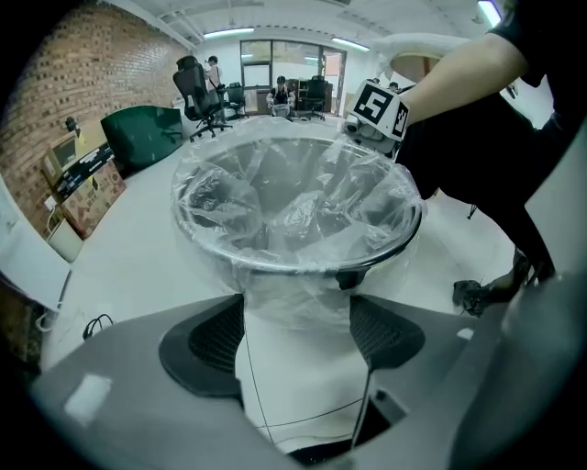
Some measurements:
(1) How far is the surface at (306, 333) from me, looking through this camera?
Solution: Around 0.26 m.
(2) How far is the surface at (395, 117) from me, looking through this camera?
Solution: Around 0.14 m.
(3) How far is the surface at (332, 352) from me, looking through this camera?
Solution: Around 0.24 m.
